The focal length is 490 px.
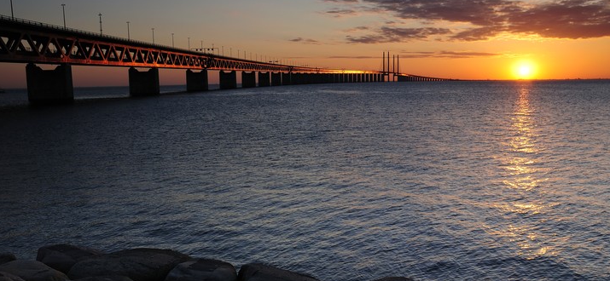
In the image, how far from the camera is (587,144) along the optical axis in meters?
32.1

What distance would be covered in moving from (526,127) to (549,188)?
98.0ft

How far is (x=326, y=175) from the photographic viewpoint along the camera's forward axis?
21011mm

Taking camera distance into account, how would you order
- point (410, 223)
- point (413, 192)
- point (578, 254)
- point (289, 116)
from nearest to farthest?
point (578, 254) → point (410, 223) → point (413, 192) → point (289, 116)

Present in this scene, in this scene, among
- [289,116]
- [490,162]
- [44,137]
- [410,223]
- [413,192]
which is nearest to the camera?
[410,223]

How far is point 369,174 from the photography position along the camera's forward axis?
69.8 feet

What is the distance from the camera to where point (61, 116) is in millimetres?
61621

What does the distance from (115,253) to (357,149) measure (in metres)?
21.7

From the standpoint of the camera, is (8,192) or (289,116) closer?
(8,192)

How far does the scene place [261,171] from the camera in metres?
22.2

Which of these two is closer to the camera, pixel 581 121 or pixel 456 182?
pixel 456 182

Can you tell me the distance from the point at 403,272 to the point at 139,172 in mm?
15481

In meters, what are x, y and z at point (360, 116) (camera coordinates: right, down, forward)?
(6.83, -2.99, 60.63)

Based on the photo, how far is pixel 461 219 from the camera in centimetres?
1426

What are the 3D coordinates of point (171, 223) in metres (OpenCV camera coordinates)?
(-3.85, 2.39, 14.12)

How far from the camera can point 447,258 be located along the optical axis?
11.2 meters

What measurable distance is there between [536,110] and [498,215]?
65.1 meters

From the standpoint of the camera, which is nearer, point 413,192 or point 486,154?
point 413,192

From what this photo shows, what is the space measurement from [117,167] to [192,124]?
26.4m

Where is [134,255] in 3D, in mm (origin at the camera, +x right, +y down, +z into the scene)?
(-3246, 2200, 9325)

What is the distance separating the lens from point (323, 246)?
12.0 m

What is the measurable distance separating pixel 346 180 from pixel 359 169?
305 centimetres

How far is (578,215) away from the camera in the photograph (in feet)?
48.1
